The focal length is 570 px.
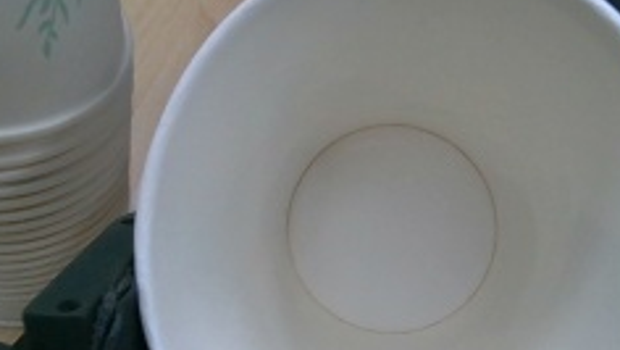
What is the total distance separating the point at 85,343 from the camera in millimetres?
68

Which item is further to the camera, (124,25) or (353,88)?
(124,25)

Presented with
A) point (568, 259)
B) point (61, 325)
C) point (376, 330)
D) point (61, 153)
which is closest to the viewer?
point (61, 325)

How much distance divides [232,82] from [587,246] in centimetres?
5.8

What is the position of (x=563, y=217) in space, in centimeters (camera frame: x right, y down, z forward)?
(4.1, 0.7, 9.0)

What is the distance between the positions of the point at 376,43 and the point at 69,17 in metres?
0.07

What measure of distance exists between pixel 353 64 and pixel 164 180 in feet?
0.12

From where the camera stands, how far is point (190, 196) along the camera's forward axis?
8.3cm

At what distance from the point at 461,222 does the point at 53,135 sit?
98 millimetres

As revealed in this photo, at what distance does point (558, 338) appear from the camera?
0.09 meters

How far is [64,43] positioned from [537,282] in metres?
0.11

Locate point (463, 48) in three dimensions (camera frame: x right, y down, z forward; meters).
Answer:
(0.023, -0.019, 0.088)

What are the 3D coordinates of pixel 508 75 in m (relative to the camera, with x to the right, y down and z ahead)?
(0.030, -0.015, 0.088)

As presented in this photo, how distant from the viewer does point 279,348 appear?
9.4cm

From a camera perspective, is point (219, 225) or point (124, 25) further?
point (124, 25)

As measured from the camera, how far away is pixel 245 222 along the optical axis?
97 millimetres

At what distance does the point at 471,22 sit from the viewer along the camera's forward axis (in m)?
0.08

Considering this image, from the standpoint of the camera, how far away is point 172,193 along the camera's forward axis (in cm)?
7.9

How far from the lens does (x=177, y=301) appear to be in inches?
3.15

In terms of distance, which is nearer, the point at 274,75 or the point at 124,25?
the point at 274,75

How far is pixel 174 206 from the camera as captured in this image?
0.08 meters

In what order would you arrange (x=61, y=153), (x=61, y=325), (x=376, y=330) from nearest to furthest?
(x=61, y=325) < (x=376, y=330) < (x=61, y=153)
